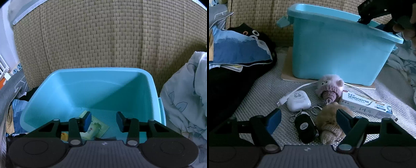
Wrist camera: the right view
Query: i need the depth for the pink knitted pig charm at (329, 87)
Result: 22.8 cm.
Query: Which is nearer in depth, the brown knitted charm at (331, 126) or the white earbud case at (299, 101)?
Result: The brown knitted charm.
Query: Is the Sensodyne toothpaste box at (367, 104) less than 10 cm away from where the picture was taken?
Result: No.
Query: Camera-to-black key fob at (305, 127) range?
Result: 17.9 cm.
